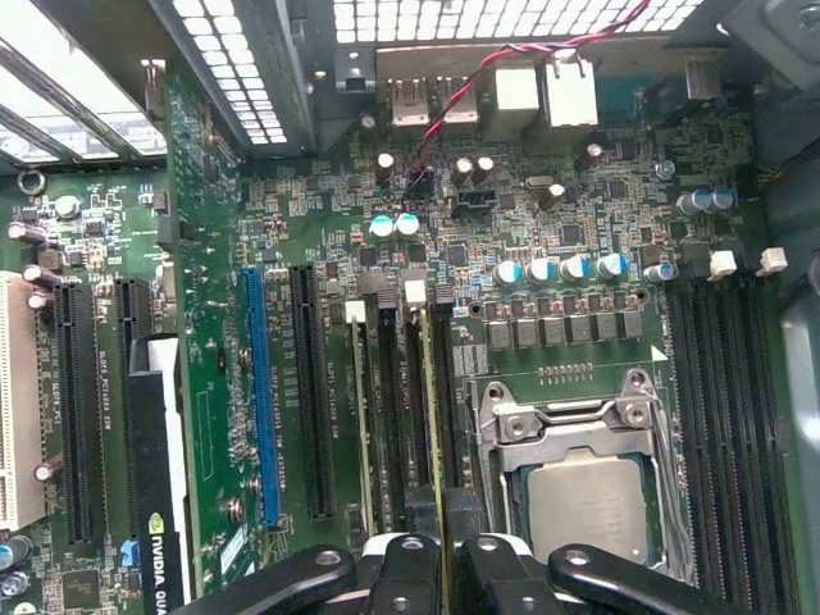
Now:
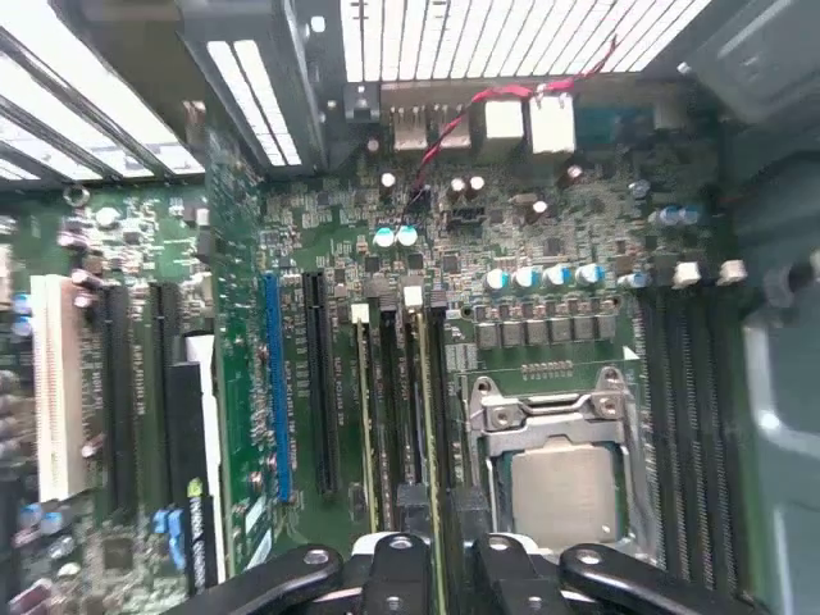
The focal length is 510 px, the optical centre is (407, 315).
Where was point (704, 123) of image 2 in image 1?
[733, 97]
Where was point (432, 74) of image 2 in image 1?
[436, 34]
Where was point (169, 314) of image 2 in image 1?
[138, 315]
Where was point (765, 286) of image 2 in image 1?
[811, 276]
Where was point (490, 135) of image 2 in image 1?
[501, 106]
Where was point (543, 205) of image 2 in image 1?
[560, 188]
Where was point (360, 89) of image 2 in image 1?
[353, 54]
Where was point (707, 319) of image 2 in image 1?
[743, 314]
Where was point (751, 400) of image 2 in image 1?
[793, 404]
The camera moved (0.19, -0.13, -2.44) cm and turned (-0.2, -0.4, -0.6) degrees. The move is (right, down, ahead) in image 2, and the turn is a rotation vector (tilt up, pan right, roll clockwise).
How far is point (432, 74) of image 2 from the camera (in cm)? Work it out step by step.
Same point in image 1: (436, 34)
Lens distortion: small
Without the rotation = (436, 34) rotated by (0.2, 0.4, 0.6) degrees = (443, 32)
Shift in y = 32 - 74 = -42 px
Pixels from centre = 32 - 315 = -283 px
Depth = (focal length × move down - pixels from centre × move ahead) / shift = (510 × (-0.13) - (-283) × (-2.44)) / (-42) = (-66.3 - 690.52) / (-42) = -756.82 / (-42) = 18.0 cm
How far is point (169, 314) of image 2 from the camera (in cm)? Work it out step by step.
Same point in image 1: (138, 315)
Lens distortion: small
Without the rotation = (138, 315) rotated by (0.2, 0.4, 0.6) degrees = (143, 310)
Shift in x = 143 - 169 = -26 px
Pixels from centre = 143 - 407 = -264 px
Depth = (focal length × move right - pixels from centre × move ahead) / shift = (510 × 0.19 - (-264) × (-2.44)) / (-26) = (96.9 - 644.16) / (-26) = -547.26 / (-26) = 21.0 cm
